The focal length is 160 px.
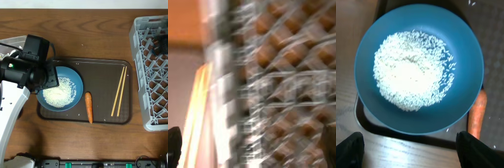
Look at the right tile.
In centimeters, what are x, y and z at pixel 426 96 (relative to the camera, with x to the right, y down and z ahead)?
(1.1, 2.4, 30.1)

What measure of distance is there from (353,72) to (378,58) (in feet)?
0.18

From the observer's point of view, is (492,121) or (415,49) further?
(492,121)

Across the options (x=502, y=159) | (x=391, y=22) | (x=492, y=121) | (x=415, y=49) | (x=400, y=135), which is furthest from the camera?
(x=492, y=121)

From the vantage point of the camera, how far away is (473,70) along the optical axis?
275 mm

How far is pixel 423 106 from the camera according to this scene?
11.95 inches

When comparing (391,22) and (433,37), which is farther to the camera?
(433,37)

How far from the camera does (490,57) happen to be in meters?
0.31

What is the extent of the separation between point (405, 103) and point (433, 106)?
0.177ft

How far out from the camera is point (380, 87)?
286 millimetres

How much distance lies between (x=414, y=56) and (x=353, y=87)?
0.12 m

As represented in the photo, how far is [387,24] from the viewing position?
24.7 centimetres

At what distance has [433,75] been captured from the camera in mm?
295

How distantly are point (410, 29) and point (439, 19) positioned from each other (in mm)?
51

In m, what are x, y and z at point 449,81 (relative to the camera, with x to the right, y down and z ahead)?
(0.054, -0.005, 0.302)

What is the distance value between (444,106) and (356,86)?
159 millimetres

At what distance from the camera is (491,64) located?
0.31 m

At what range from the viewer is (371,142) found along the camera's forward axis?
0.30 metres

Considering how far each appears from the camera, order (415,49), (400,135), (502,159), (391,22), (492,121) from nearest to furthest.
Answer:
(502,159) < (391,22) < (415,49) < (400,135) < (492,121)

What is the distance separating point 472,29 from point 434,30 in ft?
0.24

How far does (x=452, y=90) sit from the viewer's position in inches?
11.87

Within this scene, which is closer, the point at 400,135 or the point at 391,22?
the point at 391,22

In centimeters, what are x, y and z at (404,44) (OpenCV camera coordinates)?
(-2.7, -6.9, 27.8)
